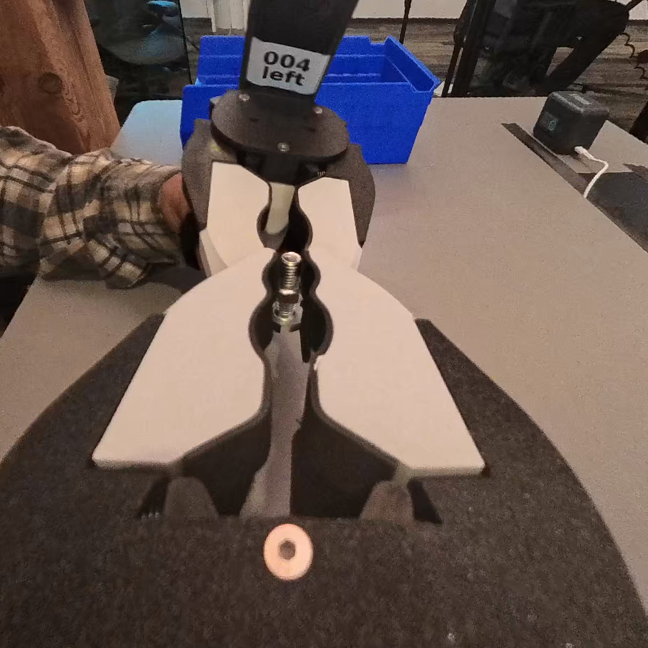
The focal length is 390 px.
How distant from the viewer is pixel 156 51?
188.1 cm

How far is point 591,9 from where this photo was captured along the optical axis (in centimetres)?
192.3

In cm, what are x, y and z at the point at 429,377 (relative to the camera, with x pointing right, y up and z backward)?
(2.0, -1.0, -8.3)

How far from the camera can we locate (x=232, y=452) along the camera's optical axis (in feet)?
0.23

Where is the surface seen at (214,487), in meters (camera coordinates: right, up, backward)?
(-0.020, -0.029, -0.072)

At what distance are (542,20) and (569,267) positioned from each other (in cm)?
229.7

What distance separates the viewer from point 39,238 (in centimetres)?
31.2

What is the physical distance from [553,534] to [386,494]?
0.02 meters

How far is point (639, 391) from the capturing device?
0.30m

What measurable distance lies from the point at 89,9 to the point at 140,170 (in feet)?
7.64

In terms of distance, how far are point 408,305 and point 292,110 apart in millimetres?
191

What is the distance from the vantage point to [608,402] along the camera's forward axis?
0.963 feet

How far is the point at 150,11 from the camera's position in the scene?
202.5 cm

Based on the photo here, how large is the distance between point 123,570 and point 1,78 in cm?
81.2

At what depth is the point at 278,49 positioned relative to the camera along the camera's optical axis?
0.17m

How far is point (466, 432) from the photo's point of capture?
0.07 metres

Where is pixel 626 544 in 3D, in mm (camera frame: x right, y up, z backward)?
(157, -114, -238)
